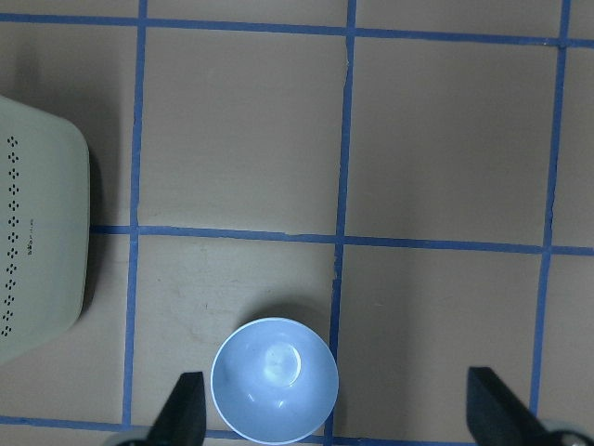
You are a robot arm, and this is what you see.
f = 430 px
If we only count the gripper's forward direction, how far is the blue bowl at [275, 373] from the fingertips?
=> ~13.1 inches
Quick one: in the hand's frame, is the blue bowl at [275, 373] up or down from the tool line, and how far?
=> down 6.2 inches
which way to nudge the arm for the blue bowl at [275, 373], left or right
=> left
